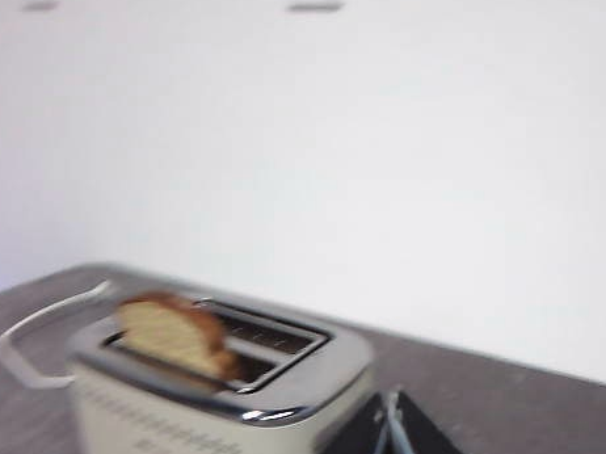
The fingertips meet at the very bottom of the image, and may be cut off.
Should the end effector go left or right so it's aligned with the toaster near x=209, y=419? -> left
Along the approach vector, what's the offset from the TCP to the toaster near x=209, y=419? A rough figure will do. -> about 0.25 metres
